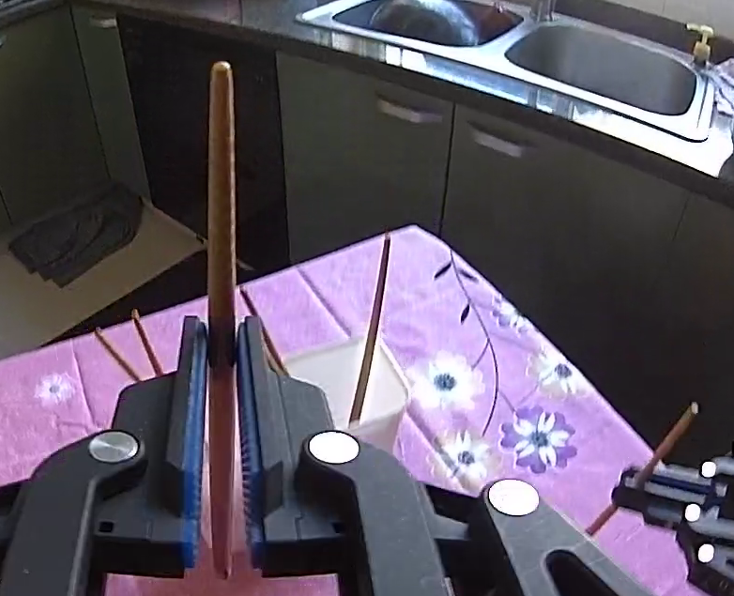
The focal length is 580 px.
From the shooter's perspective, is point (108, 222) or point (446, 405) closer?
point (446, 405)

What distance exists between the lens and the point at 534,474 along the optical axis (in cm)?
47.8

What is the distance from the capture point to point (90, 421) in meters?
0.483

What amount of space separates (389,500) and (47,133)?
74.61 inches

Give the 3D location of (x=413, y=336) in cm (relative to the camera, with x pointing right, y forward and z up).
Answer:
(4.8, 58.8, -3.9)

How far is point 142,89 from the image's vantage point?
142.6cm

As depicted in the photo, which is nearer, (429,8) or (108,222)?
(429,8)

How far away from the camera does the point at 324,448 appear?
8.5 centimetres

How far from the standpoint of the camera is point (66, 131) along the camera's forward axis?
5.367 feet

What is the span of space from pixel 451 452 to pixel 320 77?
77.5cm

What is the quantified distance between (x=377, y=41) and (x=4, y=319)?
52.03 inches

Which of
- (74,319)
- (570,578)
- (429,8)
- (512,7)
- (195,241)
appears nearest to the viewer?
(570,578)

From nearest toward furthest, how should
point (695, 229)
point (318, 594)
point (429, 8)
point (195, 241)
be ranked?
point (318, 594)
point (695, 229)
point (429, 8)
point (195, 241)

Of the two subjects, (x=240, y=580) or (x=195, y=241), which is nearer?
(x=240, y=580)

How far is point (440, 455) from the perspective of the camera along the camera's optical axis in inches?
19.31

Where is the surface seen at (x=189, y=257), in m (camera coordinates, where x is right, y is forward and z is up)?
(-0.548, 1.727, 0.121)

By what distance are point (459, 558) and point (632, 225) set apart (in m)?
0.833

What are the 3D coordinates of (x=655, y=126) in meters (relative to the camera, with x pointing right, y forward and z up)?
(0.445, 0.762, 0.225)

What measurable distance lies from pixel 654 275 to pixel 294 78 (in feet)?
2.474

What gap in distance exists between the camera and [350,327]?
595 millimetres

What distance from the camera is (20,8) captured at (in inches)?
50.69

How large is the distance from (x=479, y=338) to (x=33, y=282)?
5.024 feet

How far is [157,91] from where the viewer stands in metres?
1.381
